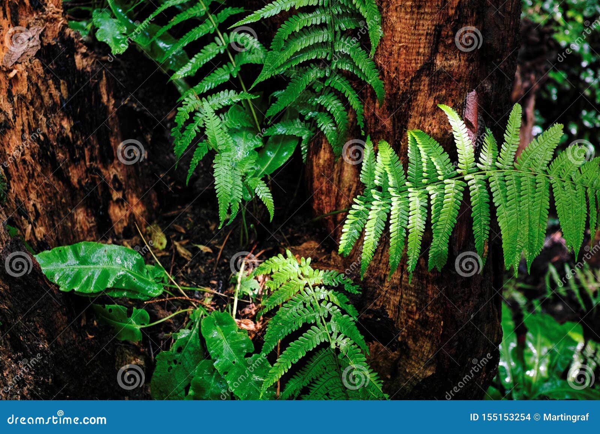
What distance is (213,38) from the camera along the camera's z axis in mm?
2742

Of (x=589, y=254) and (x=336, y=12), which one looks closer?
(x=336, y=12)

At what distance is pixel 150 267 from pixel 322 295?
105cm

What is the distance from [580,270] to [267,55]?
411cm

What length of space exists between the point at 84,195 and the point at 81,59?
2.59ft

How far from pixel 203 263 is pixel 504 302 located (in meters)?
3.23

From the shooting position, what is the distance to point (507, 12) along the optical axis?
6.68 feet

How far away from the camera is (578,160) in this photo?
6.67 feet

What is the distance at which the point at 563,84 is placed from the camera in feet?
15.8

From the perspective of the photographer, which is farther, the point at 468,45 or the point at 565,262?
the point at 565,262

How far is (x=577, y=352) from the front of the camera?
3791 mm

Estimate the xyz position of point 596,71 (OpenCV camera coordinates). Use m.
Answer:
(3.26, -1.60, 4.70)

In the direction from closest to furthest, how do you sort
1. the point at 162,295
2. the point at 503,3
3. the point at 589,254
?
1. the point at 503,3
2. the point at 162,295
3. the point at 589,254

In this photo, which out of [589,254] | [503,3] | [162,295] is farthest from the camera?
[589,254]

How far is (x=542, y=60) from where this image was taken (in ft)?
15.4

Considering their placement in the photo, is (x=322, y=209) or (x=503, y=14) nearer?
(x=503, y=14)

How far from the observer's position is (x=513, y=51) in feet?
6.91

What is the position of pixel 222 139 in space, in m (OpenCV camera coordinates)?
(-0.39, -0.39, 2.15)

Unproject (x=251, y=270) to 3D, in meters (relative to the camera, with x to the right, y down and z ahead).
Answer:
(-0.30, 0.33, 2.61)

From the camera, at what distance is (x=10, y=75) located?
2246 millimetres

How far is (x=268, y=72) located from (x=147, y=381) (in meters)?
1.80

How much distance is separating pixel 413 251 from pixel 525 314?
2.90 m

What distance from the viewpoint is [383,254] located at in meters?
2.26
